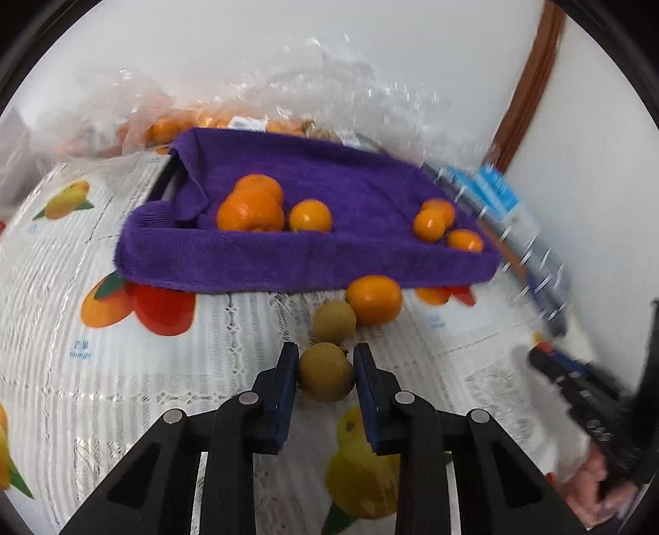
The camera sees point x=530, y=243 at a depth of 36.5 cm.
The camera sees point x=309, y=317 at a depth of 15.5 cm.
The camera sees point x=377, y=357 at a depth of 14.8 cm.
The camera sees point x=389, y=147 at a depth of 37.1 cm.
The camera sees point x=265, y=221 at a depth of 14.7 cm.
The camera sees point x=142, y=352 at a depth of 10.5 cm.
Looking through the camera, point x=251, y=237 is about 13.0 cm away.
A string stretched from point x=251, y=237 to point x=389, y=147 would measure 34.9 cm.
